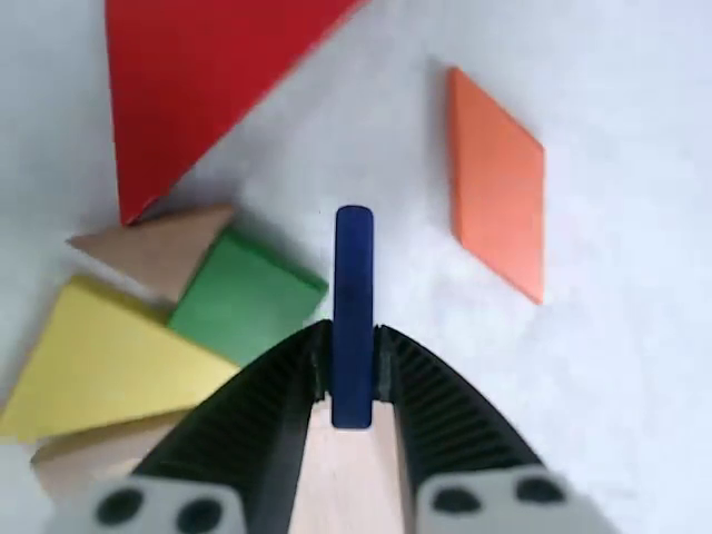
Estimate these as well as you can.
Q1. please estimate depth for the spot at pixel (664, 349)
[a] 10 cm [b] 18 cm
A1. b

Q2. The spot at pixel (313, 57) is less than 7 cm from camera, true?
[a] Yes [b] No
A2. b

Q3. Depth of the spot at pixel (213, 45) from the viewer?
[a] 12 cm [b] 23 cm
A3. a

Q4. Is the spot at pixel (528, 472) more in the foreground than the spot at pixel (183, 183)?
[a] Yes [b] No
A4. a

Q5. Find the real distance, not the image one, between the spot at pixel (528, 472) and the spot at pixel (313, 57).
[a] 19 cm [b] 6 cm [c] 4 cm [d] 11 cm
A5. d

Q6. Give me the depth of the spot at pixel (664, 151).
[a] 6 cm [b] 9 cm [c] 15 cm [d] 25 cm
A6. c

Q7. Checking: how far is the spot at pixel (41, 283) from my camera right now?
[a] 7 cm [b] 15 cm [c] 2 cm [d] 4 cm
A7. b

